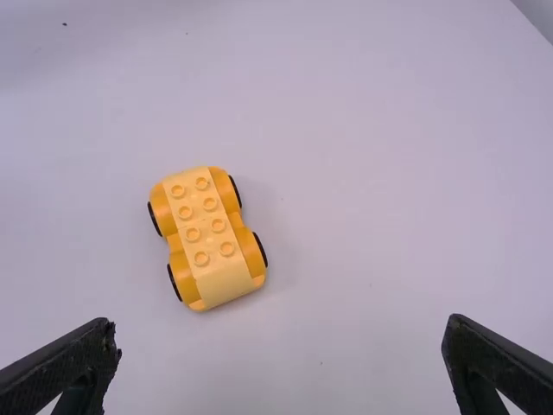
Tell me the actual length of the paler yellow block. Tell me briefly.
Somewhere around 8.8 cm.

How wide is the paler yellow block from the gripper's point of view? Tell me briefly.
Something like 5.0 cm.

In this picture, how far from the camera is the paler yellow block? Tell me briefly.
Close to 20.0 cm.

